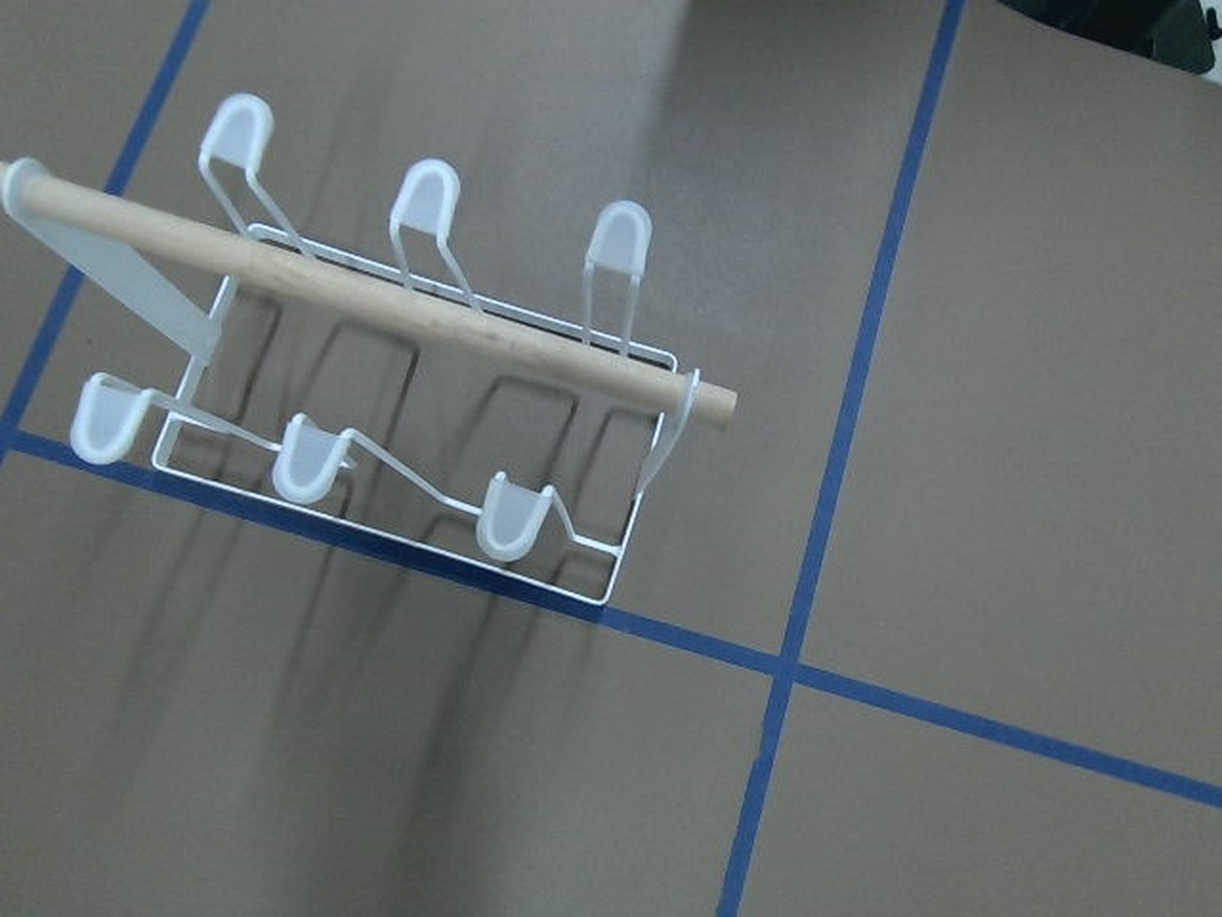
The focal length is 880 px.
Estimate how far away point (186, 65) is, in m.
0.47
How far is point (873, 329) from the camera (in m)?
0.47
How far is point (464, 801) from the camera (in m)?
0.41
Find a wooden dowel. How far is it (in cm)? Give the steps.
Pixel: (371, 300)
Opposite edges: (26, 192), (679, 398)
Apparent size = sqrt((679 - 26)^2 + (398 - 192)^2) = 685 px
True size ≈ 21.3 cm
Depth = focal length * true size / apparent size = 880 * 21.3 / 685 = 27.4 cm
